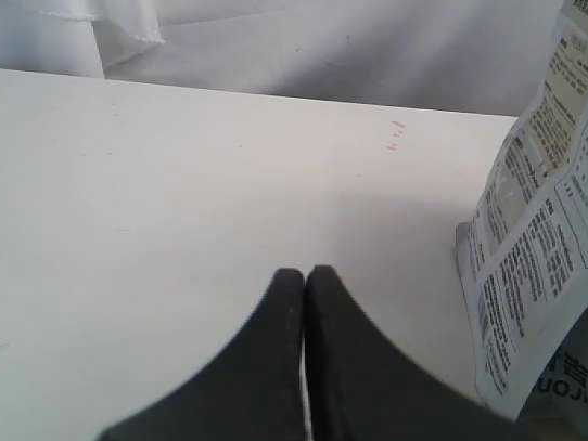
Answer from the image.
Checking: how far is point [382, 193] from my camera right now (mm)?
466
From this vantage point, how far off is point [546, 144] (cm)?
26.7
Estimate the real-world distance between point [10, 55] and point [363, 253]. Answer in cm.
55.0
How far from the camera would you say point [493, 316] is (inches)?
11.9
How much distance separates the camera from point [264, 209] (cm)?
44.3
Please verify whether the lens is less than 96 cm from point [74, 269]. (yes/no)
yes
